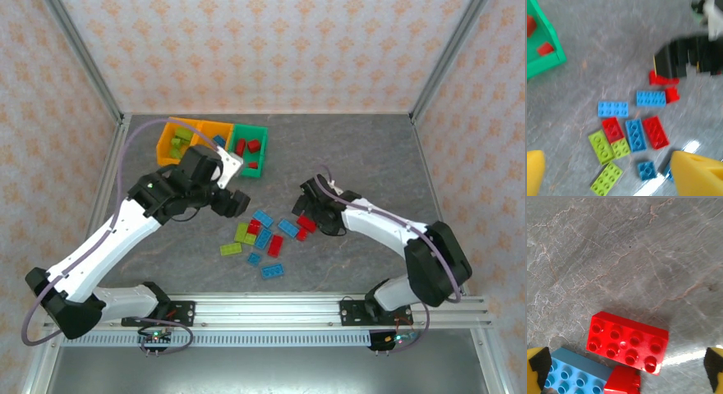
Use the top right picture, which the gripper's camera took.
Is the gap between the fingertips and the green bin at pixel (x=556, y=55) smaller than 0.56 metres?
Yes
